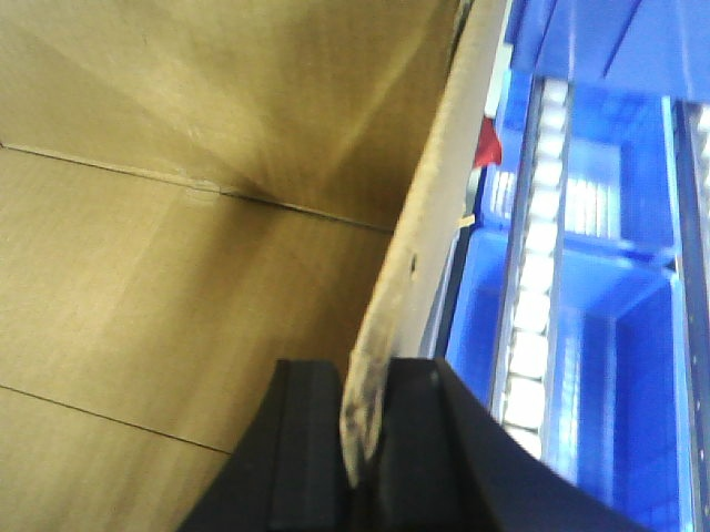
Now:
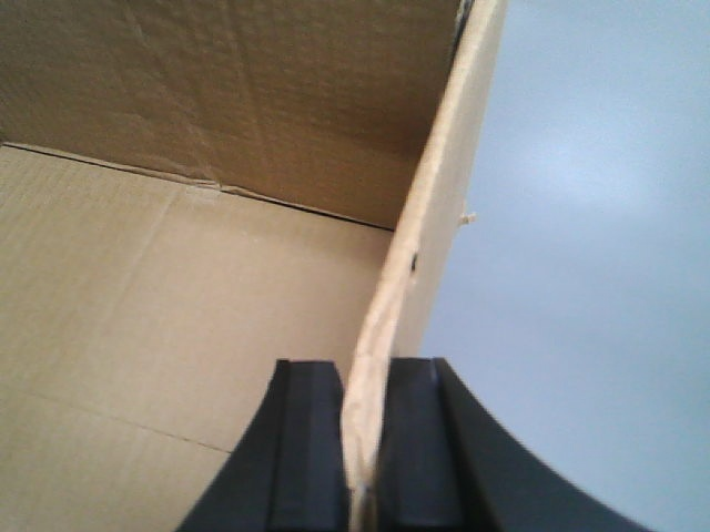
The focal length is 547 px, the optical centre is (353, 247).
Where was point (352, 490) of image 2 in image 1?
moved
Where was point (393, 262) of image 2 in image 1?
moved
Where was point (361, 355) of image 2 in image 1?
moved
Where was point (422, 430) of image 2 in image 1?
on the gripper
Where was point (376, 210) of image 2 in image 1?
[376, 197]
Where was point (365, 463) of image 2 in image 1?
moved
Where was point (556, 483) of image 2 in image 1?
on the gripper
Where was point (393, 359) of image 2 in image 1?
on the gripper
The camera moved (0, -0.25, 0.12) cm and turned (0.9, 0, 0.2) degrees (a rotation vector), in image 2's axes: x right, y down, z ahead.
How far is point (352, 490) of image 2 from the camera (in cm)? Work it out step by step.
Same point in image 1: it moved, so can't triangulate
Depth by eye ≈ 8.1 cm
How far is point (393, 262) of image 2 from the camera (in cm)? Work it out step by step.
Same point in image 1: it moved, so can't triangulate
Depth by eye ≈ 10.3 cm
